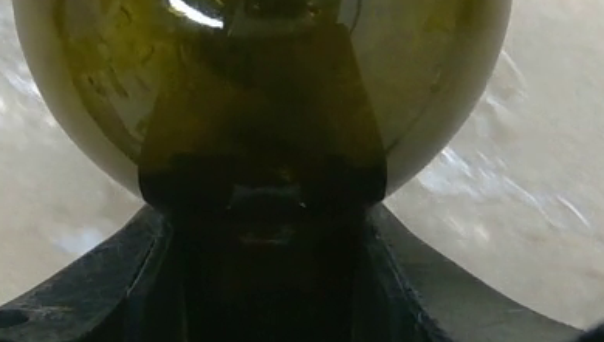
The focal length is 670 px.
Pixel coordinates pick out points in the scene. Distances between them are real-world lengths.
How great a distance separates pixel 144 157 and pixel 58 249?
75 mm

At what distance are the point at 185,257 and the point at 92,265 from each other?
1.8cm

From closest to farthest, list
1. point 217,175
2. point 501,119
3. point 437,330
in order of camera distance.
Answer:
point 437,330 → point 217,175 → point 501,119

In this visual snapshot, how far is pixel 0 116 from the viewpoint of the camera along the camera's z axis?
0.487 ft

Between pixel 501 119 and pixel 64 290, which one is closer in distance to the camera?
pixel 64 290

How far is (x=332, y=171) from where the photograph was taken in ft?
0.306

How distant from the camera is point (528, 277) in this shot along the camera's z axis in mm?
167

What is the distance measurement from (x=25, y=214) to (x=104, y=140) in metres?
0.070

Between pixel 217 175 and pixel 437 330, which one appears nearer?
pixel 437 330

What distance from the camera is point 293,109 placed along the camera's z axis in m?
0.086

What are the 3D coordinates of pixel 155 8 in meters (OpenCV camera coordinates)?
(-0.018, -0.020, 0.081)

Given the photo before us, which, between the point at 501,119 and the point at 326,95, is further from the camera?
the point at 501,119

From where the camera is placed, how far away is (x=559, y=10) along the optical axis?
149mm

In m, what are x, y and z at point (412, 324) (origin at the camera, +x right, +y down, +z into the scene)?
(0.012, 0.017, 0.076)

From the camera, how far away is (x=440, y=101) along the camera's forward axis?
0.094 metres

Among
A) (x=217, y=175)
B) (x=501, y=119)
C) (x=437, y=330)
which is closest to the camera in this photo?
(x=437, y=330)

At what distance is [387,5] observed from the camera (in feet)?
0.266

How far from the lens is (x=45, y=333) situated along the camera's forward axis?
0.066m

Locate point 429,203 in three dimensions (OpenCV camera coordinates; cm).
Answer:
(3.0, 0.7, 16.0)

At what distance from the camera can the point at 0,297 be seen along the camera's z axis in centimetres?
16.1

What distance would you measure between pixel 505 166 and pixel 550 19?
0.035 meters

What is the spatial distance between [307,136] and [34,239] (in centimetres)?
9.6
